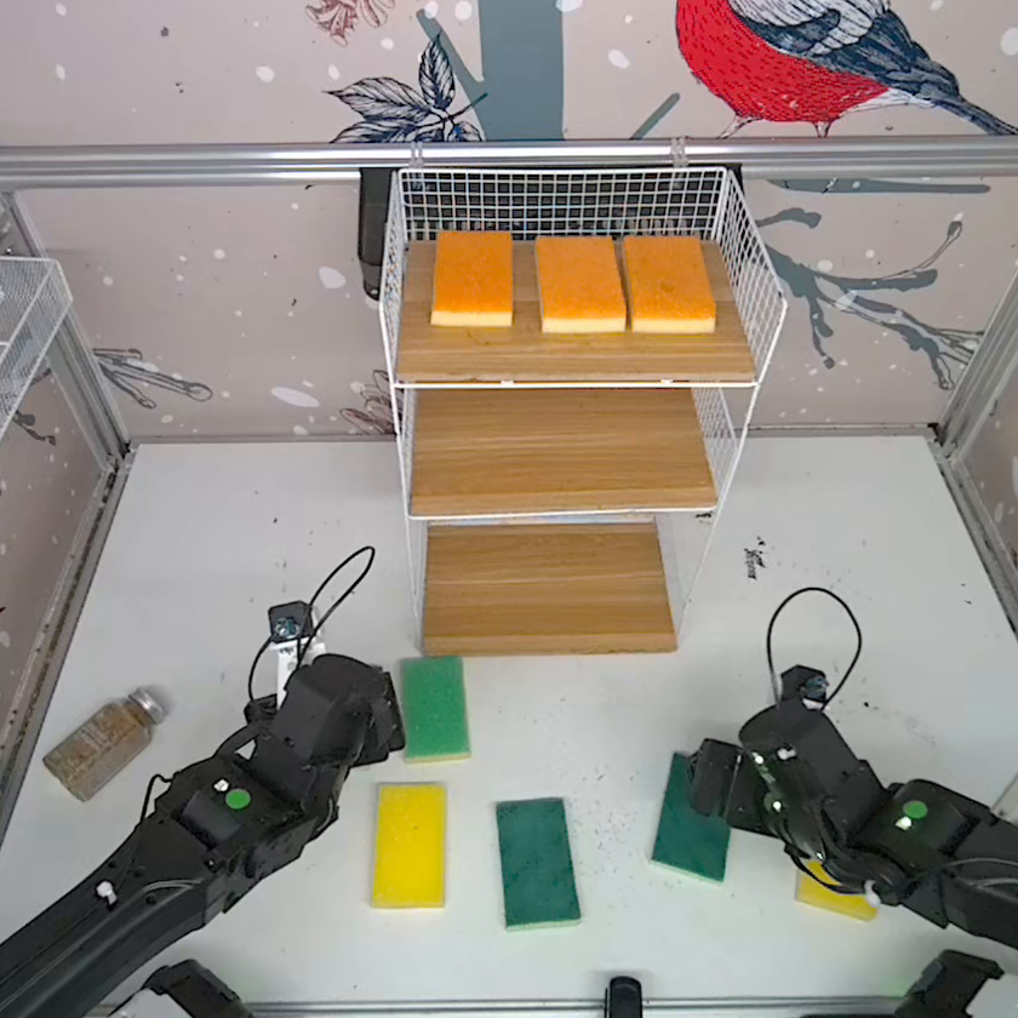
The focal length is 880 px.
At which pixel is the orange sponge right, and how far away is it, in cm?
(669, 289), 74.7 cm
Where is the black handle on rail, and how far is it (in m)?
(622, 1002), 0.750 m
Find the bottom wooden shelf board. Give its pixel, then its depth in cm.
(490, 590), 106.0 cm
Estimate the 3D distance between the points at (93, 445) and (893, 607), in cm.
107.8
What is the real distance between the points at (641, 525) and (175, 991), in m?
0.718
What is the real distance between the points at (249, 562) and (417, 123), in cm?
55.2
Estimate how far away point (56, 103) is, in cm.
91.2
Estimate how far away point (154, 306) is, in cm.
110.9
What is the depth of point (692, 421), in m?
0.905
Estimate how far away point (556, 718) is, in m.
0.960
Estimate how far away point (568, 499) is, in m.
0.841
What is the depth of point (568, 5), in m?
0.868
